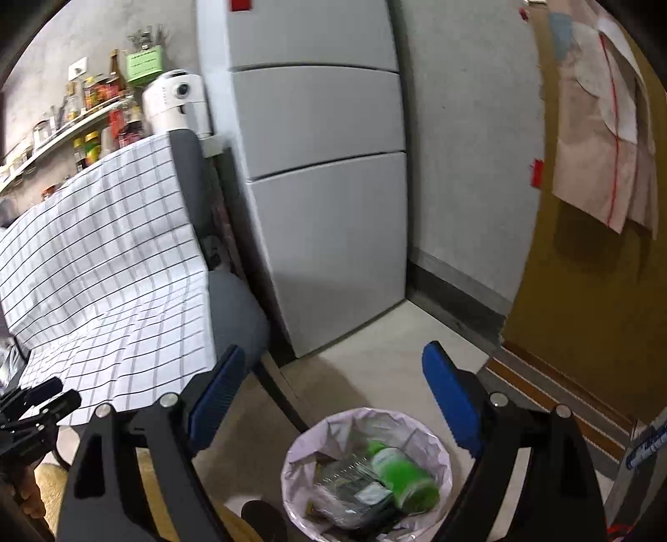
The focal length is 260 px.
Is the spot at <208, 163> located more distant from the camera compared to the spot at <443, 215>? True or false?
False

Answer this for the image: the spot at <506, 103> closer to the camera than the spot at <307, 488>? True or false?
False

What is the depth value of the spot at <448, 407>?
81 mm

